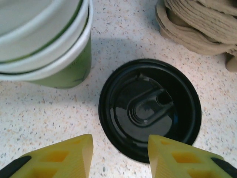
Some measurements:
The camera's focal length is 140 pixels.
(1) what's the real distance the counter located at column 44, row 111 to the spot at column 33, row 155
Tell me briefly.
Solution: Roughly 129 mm in a straight line.
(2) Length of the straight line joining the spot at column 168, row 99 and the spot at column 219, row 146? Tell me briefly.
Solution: About 115 mm.
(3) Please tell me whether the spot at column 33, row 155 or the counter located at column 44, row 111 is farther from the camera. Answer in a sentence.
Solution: The counter located at column 44, row 111 is the more distant one.
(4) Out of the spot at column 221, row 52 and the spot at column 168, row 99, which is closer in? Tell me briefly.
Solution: The spot at column 168, row 99.
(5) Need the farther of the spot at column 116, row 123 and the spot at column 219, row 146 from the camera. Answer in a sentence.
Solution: The spot at column 219, row 146 is more distant.
